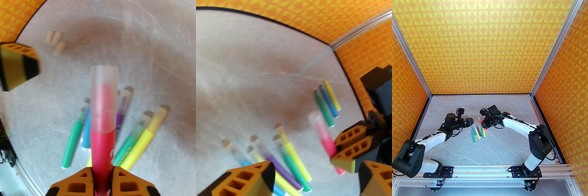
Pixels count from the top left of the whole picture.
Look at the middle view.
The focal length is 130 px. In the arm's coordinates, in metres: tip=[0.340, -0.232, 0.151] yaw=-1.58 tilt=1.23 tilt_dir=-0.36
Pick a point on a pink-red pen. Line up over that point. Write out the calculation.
Pink-red pen: pixel (324, 136)
Going straight down, the gripper lands at: (247, 166)
Offset right in the image ≈ 0.047 m
Offset up in the image ≈ 0.039 m
Image right, in the arm's axes = (cos(yaw), sin(yaw)) = (cos(-1.58), sin(-1.58)) = (-0.009, -1.000)
Image up, in the arm's axes = (-sin(yaw), cos(yaw)) = (1.000, -0.009)
Move = offset right × image right + offset up × image up = 0.047 × (-0.009, -1.000) + 0.039 × (1.000, -0.009) = (0.039, -0.047) m
Target = tip + move = (0.340, -0.232) + (0.039, -0.047) = (0.379, -0.279) m
Distance to move = √(0.039² + (-0.047)²) = 0.061 m
Already lined up (within 0.02 m)? 0.061 ≥ 0.02, so no
